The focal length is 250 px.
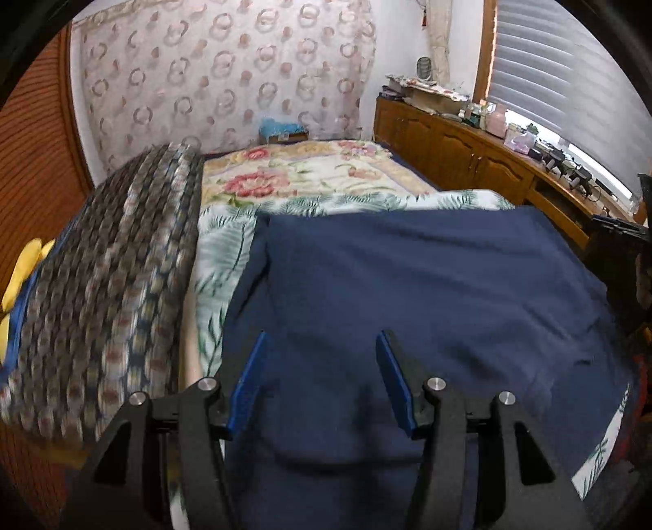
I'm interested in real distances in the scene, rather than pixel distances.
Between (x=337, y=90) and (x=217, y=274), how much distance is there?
6.651ft

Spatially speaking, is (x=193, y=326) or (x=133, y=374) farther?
(x=193, y=326)

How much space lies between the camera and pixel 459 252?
0.26m

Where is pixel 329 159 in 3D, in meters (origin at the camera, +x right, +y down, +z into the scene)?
(0.028, -0.545, 1.142)

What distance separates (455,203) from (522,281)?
0.18 meters

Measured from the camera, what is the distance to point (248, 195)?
85.8cm

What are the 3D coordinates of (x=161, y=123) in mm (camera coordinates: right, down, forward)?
(-1176, -1070, 1294)

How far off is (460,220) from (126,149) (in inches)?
83.07

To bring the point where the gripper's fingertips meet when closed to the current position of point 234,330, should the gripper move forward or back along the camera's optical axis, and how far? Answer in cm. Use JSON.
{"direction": "forward", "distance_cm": 4.5}

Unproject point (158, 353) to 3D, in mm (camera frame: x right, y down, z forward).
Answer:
(-83, 41, 101)

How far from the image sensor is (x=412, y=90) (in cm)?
144.1

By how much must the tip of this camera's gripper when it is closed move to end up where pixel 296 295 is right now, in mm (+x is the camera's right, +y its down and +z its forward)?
(-22, -16, 68)

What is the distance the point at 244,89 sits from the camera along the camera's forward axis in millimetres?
1417

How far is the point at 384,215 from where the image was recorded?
305 millimetres

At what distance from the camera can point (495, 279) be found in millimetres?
235

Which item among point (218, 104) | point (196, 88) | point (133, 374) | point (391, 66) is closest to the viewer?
point (133, 374)

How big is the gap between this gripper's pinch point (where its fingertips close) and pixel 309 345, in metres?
0.04

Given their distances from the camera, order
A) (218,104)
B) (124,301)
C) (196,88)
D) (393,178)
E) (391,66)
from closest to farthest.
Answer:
(124,301), (393,178), (196,88), (218,104), (391,66)

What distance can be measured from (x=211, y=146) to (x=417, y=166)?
1588 millimetres

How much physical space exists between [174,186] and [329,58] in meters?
1.99

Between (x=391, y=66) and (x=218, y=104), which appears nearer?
(x=218, y=104)

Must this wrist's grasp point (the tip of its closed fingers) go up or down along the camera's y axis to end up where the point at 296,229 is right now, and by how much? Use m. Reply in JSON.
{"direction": "up", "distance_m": 0.076}

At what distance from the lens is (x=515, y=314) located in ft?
0.65

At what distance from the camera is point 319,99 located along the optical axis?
5.412 feet

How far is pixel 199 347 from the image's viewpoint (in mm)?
172

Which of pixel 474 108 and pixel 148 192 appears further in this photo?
pixel 474 108

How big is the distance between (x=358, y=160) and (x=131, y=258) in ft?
3.96
